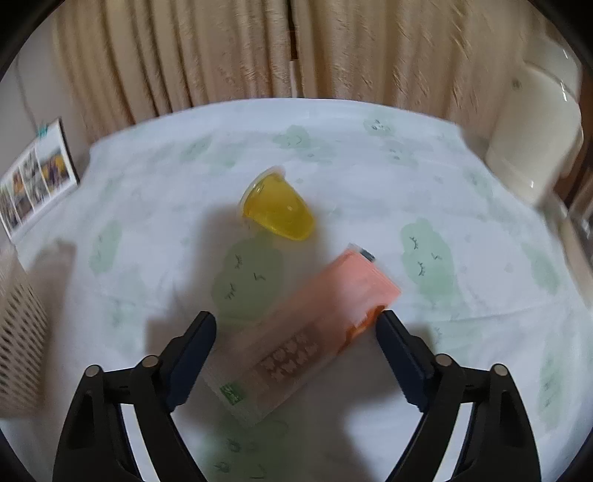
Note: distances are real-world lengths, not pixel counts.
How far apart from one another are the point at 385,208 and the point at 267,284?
0.353 feet

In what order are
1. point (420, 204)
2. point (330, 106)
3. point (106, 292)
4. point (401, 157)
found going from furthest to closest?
point (330, 106), point (401, 157), point (420, 204), point (106, 292)

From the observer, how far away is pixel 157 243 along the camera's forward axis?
0.515 feet

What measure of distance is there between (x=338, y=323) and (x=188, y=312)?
0.087m

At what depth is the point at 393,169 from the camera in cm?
19.9

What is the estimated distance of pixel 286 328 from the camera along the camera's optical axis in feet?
0.377

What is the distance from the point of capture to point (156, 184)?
0.208 metres

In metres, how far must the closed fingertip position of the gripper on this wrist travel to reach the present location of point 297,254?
0.039

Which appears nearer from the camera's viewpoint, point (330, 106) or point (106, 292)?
point (106, 292)

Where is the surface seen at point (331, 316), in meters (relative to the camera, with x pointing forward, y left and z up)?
(0.117, -0.019, -0.034)

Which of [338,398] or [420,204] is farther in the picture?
[420,204]

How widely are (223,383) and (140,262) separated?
0.367 feet

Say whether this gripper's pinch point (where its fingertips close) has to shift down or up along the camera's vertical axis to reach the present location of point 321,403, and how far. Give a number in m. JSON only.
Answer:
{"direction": "down", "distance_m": 0.036}

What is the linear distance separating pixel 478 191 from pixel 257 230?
23.4 cm

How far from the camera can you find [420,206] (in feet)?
0.551

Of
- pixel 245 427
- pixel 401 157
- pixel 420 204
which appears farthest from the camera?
pixel 401 157

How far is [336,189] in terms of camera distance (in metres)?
0.182

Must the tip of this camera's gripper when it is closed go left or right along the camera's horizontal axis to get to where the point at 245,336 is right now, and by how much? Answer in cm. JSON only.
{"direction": "left", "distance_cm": 2.8}

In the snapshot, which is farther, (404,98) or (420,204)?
(404,98)

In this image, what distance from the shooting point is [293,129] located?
10.02 inches

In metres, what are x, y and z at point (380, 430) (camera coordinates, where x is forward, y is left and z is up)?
(0.079, -0.041, -0.086)

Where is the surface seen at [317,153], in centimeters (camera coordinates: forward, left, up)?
(21.7, -2.2, 10.1)

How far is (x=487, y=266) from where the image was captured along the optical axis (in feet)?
0.426

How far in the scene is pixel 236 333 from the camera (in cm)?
11.6

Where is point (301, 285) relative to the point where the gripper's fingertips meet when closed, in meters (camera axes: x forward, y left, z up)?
(0.003, -0.003, 0.017)

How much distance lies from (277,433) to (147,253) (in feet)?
0.501
